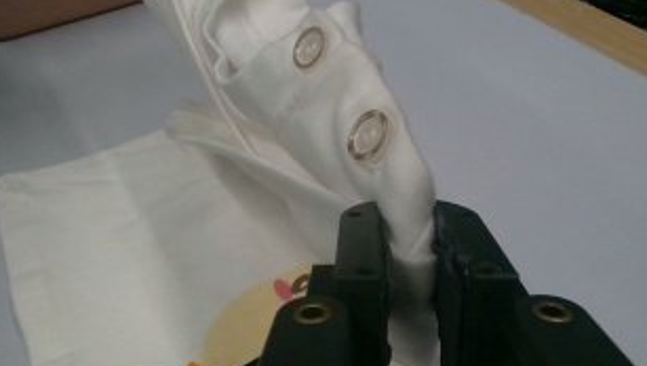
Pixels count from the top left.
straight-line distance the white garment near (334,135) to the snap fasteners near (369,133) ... 0.9 cm.
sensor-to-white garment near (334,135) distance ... 10.7 cm.
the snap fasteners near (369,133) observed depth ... 10.2 cm.
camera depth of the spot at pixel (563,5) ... 45.8 cm.
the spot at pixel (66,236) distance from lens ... 27.8 cm.
